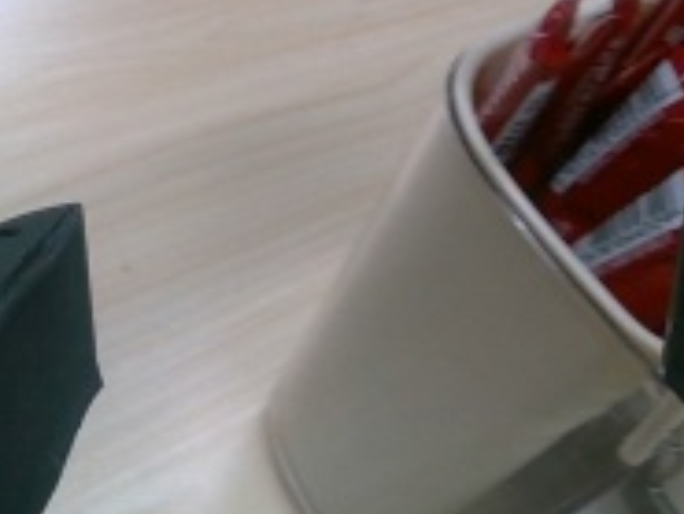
In the comparison between the point at (x=652, y=64) and the point at (x=419, y=27), the closer to the camera is the point at (x=652, y=64).
The z-distance from the camera to the point at (x=231, y=35) is 0.36 metres.
The point at (x=171, y=168) has a depth from the camera of 0.30 metres.
The distance between the lens and the point at (x=393, y=79) is 0.38 metres.
In this image, the depth of the point at (x=671, y=271) is roughly 0.14 metres.
